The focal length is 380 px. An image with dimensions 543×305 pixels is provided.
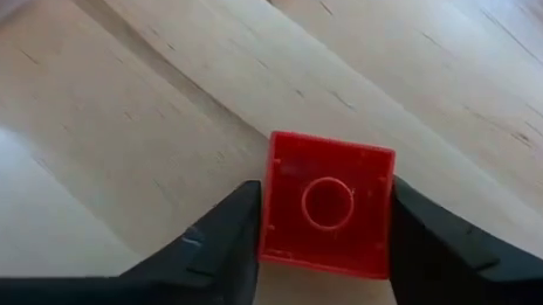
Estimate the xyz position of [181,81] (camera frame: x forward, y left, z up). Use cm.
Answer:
(12.6, 2.9, 2.4)

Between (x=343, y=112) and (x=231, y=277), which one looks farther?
(x=343, y=112)

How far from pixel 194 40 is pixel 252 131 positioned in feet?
0.123

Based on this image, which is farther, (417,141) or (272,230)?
(417,141)

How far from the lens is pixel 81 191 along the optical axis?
11.8cm

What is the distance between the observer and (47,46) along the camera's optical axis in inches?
5.02

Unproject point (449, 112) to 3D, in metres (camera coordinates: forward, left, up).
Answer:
(0.126, -0.061, 0.014)

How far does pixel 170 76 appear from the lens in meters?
0.126

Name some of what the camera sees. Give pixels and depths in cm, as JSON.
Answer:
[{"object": "small red cube", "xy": [325, 203], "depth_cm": 9.9}]

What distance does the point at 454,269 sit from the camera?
0.065m

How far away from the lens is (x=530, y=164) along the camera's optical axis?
12.3cm

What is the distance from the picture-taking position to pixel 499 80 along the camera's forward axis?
0.129 meters

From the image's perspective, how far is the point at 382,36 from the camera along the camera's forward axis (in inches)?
5.16

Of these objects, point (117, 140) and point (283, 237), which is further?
point (117, 140)

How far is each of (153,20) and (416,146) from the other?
98 millimetres

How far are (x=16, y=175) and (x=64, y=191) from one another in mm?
15

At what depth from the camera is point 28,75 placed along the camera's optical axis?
125 mm
